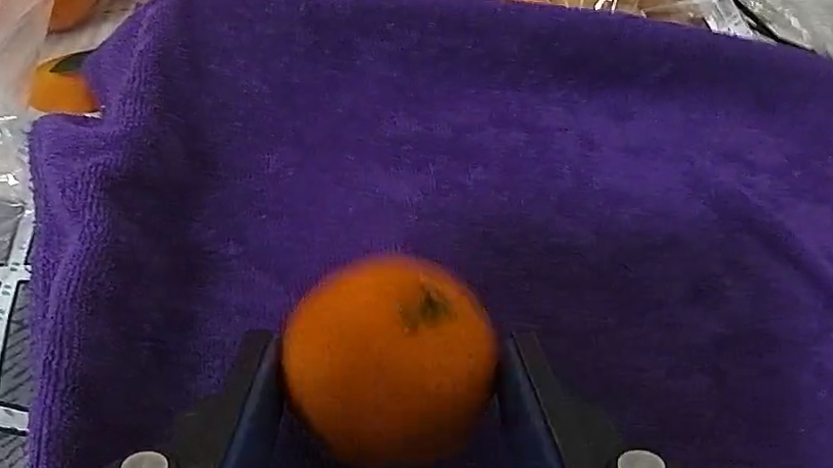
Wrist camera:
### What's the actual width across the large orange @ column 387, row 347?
1.5 inches

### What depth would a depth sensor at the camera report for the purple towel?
7.8 inches

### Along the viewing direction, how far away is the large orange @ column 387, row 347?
4.0 inches

